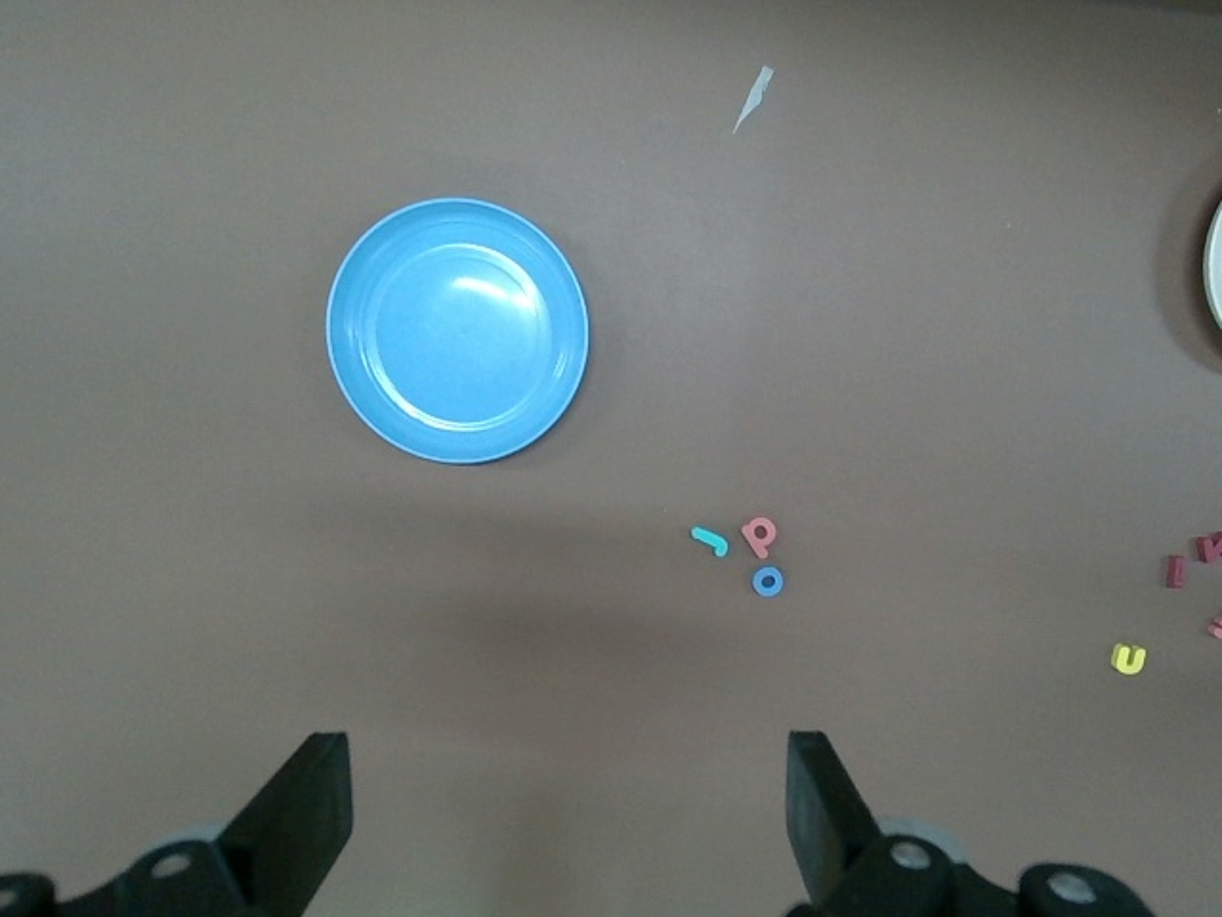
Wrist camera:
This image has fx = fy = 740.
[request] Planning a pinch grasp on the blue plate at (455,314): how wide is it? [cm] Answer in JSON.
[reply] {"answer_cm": 20}
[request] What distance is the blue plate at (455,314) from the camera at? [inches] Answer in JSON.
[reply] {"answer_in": 23}
